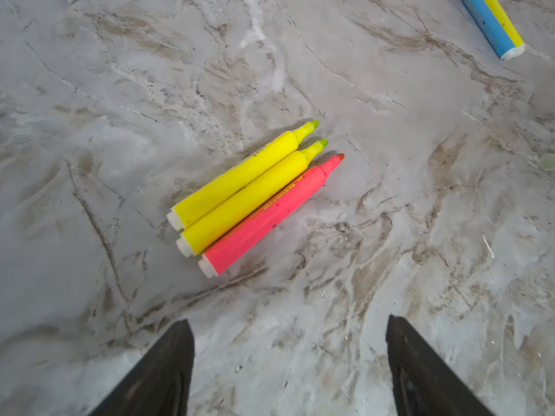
Tell me which way, left or right, the TCP should go for the pink pen at [232, 246].
left
Would moving the gripper 50 millimeters in its pointing direction leave it still before the yellow pen at [212, 226]?
yes
How big is the sideways gap from the hand to the yellow pen at [212, 226], and which way? In millimeters, please. Leave out the unit. Use signs: + is left.
+47
How far is the pink pen at [232, 246] beyond where the jaws currently end, along the gripper axis? In millimeters, please. Leave out the unit.
77
